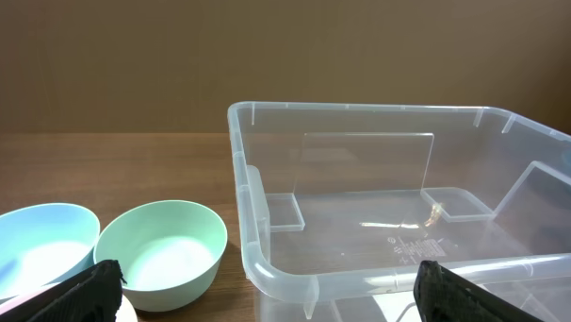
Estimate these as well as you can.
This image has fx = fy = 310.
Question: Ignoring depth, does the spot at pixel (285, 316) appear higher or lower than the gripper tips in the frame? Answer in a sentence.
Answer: In the frame, the spot at pixel (285, 316) appears lower than the gripper tips.

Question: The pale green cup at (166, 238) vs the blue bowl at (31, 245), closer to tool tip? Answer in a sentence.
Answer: Of the pale green cup at (166, 238) and the blue bowl at (31, 245), the one closer to the gripper's fingertips is the pale green cup.

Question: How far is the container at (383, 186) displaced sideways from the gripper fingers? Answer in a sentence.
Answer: Lining my fingers up with the container at (383, 186) takes a sideways move of 16 centimetres right.

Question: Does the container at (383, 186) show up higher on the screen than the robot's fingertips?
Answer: Yes.

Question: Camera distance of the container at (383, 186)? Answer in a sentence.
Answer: Along the camera's viewing axis, the container at (383, 186) is 44 centimetres out.

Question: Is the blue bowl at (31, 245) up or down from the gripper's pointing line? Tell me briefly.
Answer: It's down.

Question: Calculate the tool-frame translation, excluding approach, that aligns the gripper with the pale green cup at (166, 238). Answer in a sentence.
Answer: It's 12 centimetres left and 15 centimetres down in the gripper's frame.

